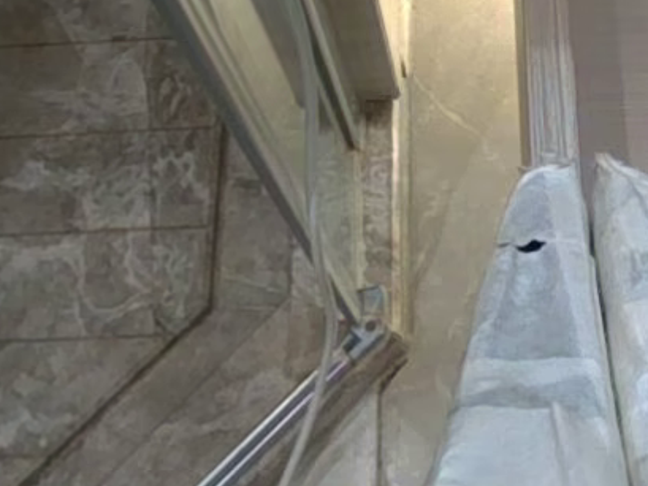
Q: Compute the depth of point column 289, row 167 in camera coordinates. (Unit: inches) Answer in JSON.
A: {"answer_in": 11.9}
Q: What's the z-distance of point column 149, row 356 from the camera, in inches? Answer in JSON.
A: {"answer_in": 18.0}
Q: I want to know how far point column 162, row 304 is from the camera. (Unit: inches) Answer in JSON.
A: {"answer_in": 18.3}
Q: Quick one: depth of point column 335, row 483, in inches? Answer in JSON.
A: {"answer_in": 17.2}
